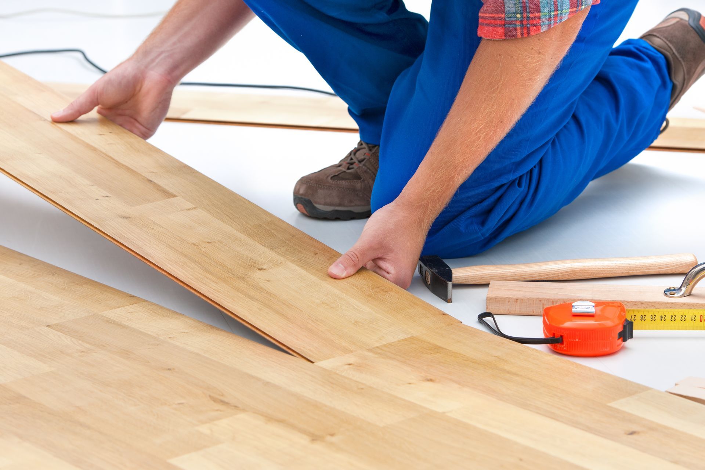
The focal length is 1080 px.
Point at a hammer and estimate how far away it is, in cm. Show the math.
Position in the image: (548, 270)
Endpoints: (421, 276), (696, 261)
Size in pixels = √((696 − 421)² + (276 − 261)²) = 275 px
Real size ≈ 29.0 cm
Depth = focal length × real size / size in pixels = 1080 × 29.0 / 275 = 113.9 cm
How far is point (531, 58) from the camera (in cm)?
103.4
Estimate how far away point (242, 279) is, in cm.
104.4
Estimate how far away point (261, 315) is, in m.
1.00
